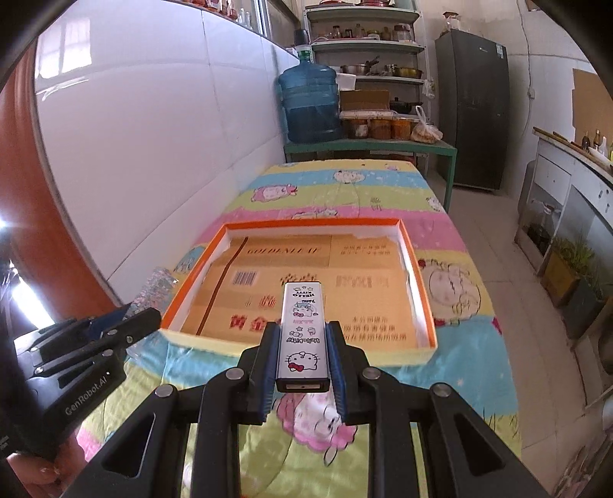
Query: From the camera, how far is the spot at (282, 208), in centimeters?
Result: About 48.6 cm
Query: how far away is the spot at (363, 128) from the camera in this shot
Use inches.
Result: About 36.4 in
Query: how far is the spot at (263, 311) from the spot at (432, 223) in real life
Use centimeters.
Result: About 33.6 cm
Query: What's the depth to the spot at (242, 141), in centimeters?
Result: About 61.6 cm
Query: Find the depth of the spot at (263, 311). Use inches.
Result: About 11.0 in
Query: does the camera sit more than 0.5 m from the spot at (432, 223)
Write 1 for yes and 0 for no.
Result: 0
